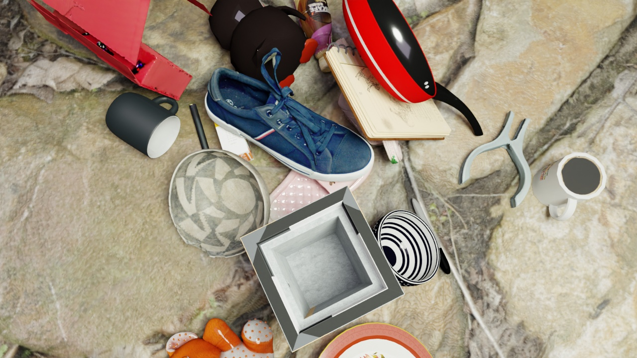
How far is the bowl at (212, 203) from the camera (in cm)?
74.7
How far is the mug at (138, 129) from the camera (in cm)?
79.7
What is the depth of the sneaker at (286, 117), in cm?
71.1
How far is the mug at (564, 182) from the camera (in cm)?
74.2
